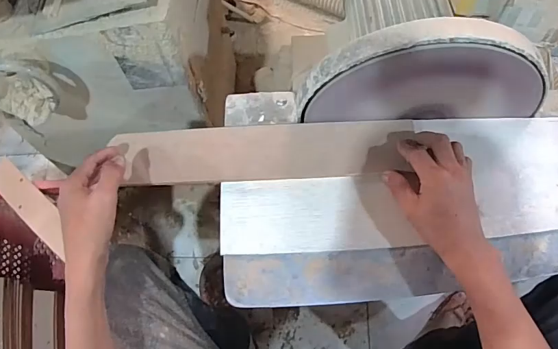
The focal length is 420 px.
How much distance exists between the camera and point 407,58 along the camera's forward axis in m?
0.377

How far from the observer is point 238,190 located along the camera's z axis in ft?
1.550

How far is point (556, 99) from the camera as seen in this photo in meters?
0.500

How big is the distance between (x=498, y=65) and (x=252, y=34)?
3.068 ft

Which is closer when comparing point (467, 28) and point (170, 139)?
point (467, 28)

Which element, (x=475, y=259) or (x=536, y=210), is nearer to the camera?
(x=475, y=259)

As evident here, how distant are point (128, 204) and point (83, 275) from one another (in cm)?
71.6

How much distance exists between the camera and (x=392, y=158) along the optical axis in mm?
468

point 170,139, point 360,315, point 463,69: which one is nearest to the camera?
point 463,69

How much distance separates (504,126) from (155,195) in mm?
839

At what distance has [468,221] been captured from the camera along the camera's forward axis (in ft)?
1.275

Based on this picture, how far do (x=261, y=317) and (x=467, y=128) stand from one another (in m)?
0.648

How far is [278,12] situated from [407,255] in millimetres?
986

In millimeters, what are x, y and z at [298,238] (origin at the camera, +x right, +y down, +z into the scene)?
(20, 69, 453)

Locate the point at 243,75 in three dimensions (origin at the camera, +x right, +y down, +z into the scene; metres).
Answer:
(-0.099, -0.271, 1.141)

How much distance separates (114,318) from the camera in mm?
445

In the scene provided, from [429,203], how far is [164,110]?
48.7cm

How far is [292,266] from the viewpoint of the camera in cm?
44.9

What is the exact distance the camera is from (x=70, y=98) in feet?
2.178

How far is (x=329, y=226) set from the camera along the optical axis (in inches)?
17.96

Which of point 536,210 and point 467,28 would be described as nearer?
point 467,28

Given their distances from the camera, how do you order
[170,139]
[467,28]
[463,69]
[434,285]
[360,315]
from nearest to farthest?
[467,28] → [463,69] → [434,285] → [170,139] → [360,315]

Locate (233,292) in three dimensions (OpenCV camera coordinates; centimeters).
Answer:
(-5.0, 12.8, 44.5)
